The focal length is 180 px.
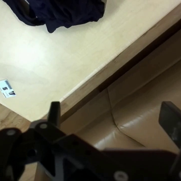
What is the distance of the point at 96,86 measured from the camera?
1345mm

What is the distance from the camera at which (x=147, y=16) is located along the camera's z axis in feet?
2.017

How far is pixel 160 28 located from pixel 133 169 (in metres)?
1.137

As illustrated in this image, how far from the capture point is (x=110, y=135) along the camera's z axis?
3.200ft

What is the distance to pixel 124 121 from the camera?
931 mm

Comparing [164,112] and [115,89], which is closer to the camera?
[164,112]

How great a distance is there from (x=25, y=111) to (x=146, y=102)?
0.564 metres

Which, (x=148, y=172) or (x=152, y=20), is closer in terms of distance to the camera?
(x=148, y=172)

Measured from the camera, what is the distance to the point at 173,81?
2.698 ft

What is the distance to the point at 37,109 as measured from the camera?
0.833 metres

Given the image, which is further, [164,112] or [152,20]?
[152,20]

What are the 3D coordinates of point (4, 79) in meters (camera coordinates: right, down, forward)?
(-0.350, -0.044, 0.726)

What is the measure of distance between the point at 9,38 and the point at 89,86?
78.1 centimetres

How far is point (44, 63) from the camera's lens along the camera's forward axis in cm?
69.3

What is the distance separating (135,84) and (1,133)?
96.7cm

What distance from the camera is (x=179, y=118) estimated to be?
135 millimetres

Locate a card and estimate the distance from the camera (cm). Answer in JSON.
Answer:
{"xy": [5, 88], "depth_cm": 75.2}

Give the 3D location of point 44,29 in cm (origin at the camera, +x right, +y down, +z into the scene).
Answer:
(-15.6, -20.7, 61.3)
